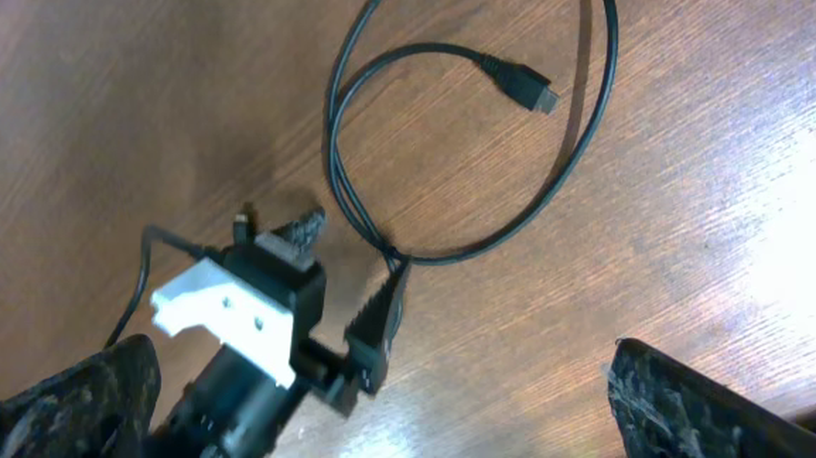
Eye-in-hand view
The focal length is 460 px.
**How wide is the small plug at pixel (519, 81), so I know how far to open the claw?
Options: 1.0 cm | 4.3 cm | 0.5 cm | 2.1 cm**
2.1 cm

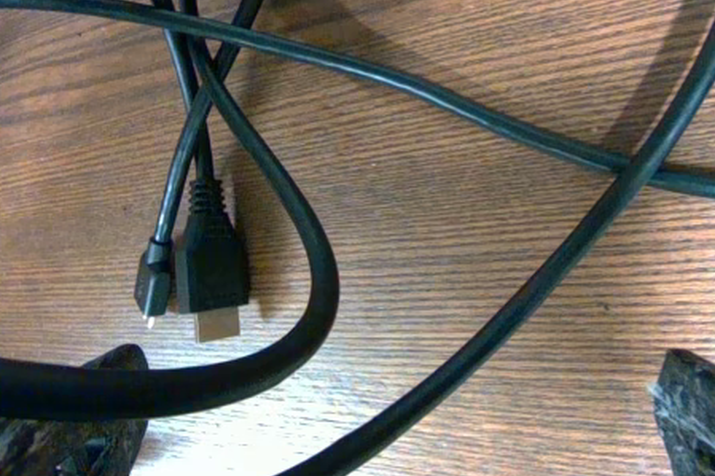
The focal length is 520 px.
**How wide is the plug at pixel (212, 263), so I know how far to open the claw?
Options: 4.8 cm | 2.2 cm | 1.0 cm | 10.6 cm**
2.2 cm

